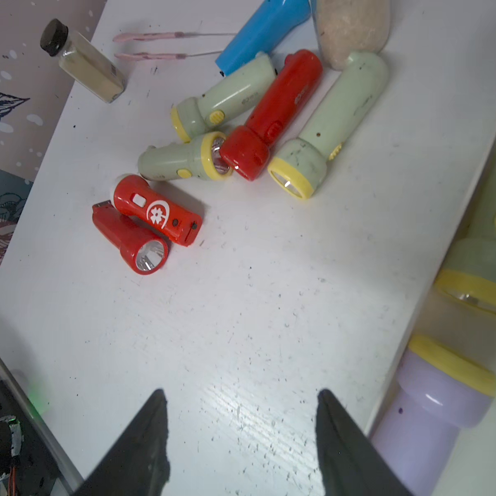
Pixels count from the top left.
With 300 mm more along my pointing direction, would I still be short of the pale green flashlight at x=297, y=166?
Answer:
no
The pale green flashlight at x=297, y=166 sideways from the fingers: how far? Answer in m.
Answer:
For the pale green flashlight at x=297, y=166: 0.044 m to the right.
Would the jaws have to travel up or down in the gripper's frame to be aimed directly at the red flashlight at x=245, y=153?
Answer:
In the gripper's frame, pointing straight at the red flashlight at x=245, y=153 requires the gripper to move up.
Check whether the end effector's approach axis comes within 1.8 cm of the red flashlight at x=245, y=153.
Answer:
no
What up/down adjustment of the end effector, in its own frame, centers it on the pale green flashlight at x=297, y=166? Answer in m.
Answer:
The TCP, moving up or down in the gripper frame to center on the pale green flashlight at x=297, y=166, needs to go 0.041 m up.
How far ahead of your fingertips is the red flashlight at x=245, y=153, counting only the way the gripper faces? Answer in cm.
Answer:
Estimated 20.5 cm.
